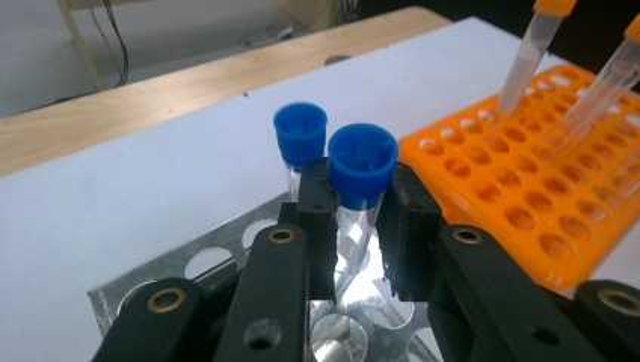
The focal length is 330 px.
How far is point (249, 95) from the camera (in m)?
0.32
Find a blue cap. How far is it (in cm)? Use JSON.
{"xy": [301, 116], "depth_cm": 9.0}
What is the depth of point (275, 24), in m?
1.88
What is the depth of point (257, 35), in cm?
178.1
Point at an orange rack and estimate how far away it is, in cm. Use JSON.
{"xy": [536, 193], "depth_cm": 20.1}
